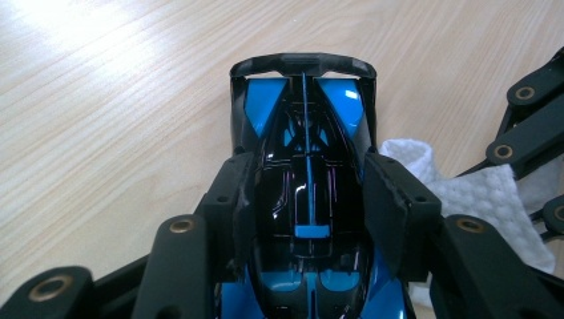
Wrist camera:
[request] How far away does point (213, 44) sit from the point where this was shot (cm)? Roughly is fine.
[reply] 19
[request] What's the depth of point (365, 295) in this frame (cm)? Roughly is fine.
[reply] 9
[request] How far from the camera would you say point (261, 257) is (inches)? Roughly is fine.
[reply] 4
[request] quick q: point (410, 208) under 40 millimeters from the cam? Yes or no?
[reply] No
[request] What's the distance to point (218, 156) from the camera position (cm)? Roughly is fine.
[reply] 15
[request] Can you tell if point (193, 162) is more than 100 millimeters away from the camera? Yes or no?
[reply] Yes
